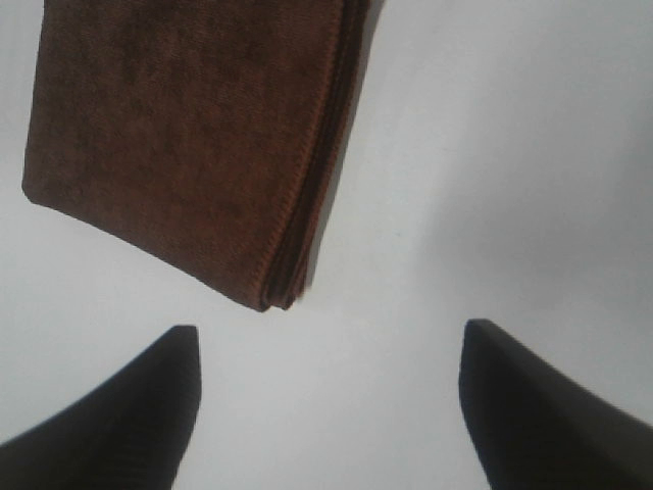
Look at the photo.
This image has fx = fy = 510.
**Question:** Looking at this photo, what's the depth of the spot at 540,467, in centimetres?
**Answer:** 8

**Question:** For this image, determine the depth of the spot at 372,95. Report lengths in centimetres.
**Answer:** 22

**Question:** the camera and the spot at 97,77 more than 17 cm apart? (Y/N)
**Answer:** Y

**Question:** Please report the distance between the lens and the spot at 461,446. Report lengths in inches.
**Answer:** 9

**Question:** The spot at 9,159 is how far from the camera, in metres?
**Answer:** 0.31

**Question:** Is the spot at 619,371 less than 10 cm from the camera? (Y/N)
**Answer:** N

